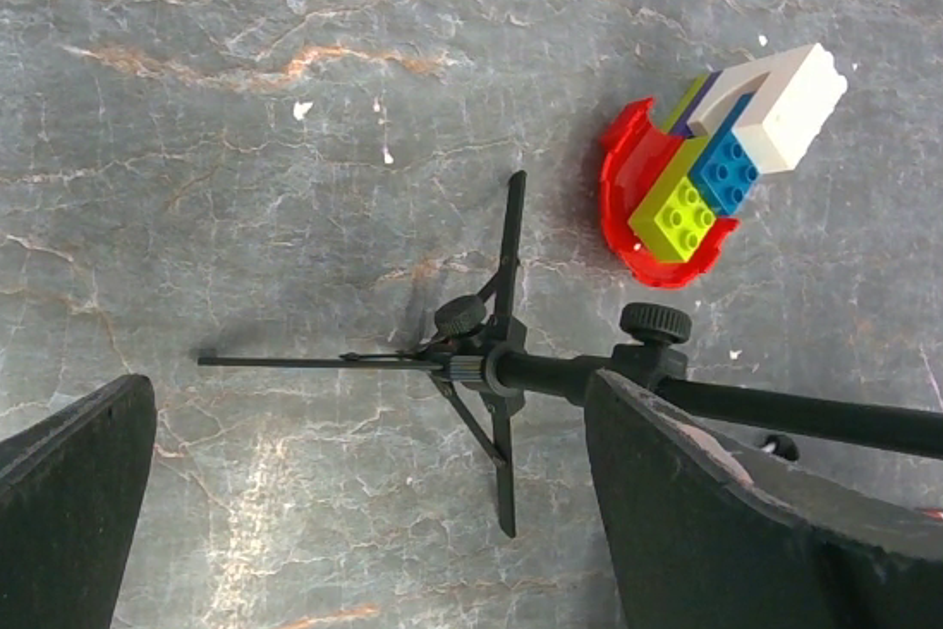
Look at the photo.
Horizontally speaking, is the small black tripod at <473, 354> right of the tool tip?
Yes
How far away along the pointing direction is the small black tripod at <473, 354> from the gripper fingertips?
Close to 9.3 cm.
